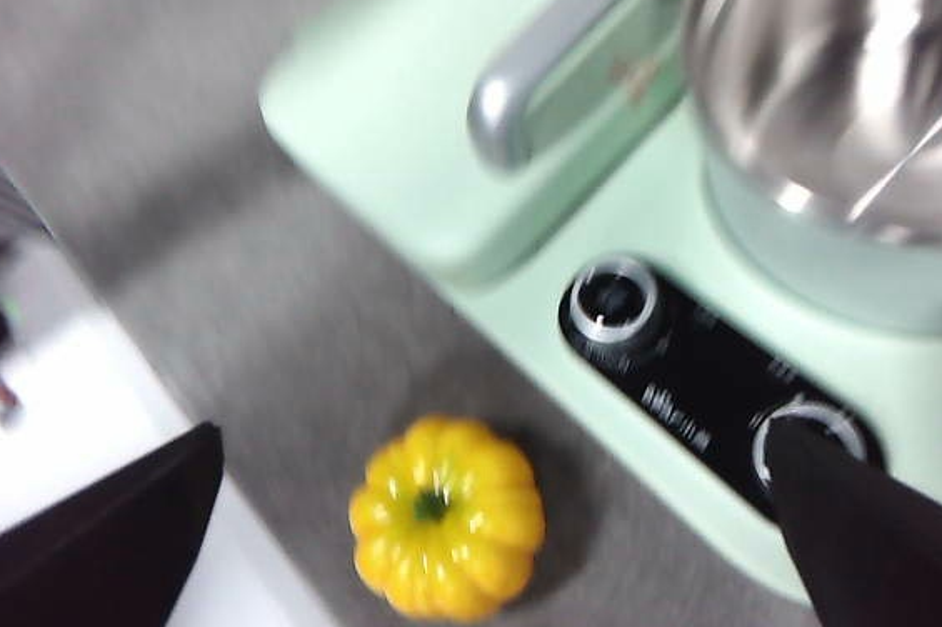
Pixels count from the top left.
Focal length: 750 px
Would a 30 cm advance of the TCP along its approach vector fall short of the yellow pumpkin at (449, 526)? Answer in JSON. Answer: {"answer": false}
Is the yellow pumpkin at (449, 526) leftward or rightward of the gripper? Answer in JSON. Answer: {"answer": "left"}
